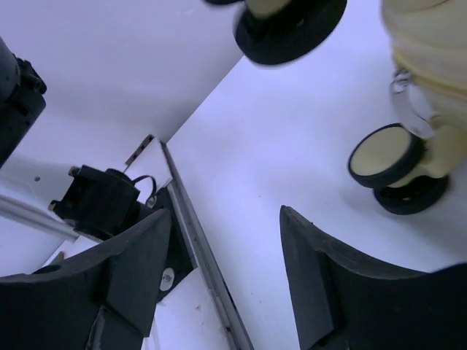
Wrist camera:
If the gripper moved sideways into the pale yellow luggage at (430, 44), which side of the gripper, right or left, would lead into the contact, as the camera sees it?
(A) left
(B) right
B
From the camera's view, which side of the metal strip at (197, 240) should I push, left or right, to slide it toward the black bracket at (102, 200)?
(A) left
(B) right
B
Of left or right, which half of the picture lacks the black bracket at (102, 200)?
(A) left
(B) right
B
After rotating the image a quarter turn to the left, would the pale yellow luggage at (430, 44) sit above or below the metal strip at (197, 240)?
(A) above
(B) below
A
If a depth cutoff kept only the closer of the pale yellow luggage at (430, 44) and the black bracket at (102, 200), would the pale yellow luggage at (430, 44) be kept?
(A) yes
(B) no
A
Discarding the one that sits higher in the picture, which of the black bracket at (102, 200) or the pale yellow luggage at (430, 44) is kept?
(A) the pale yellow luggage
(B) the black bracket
B
